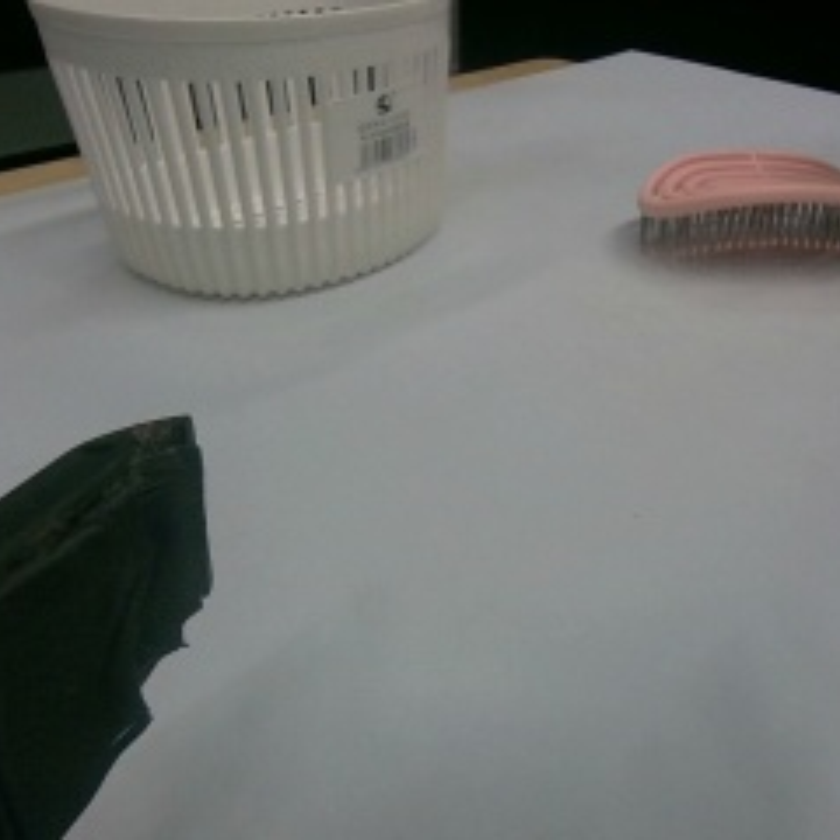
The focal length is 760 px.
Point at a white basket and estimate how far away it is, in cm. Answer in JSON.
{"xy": [257, 106], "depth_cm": 25.4}
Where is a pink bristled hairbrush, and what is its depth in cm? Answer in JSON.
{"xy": [733, 201], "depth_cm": 33.5}
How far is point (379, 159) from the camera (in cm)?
29.3
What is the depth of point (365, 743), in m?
0.155
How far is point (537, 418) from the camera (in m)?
0.247
